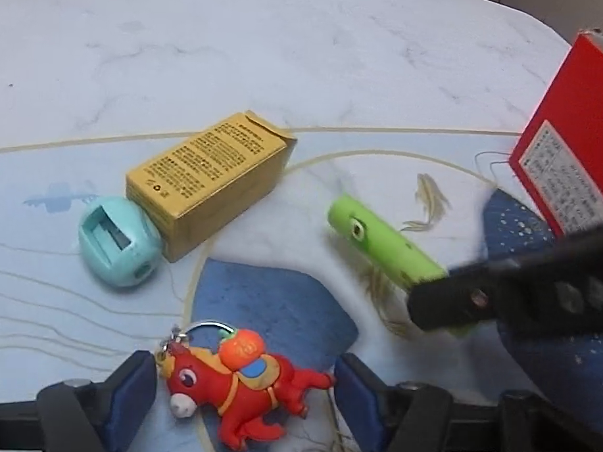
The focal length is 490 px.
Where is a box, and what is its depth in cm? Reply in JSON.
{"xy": [210, 178], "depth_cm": 20.1}
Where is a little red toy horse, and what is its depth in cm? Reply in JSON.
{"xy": [242, 395], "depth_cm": 14.7}
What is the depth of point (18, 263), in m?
0.197
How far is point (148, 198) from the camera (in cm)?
19.2
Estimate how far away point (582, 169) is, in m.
0.237
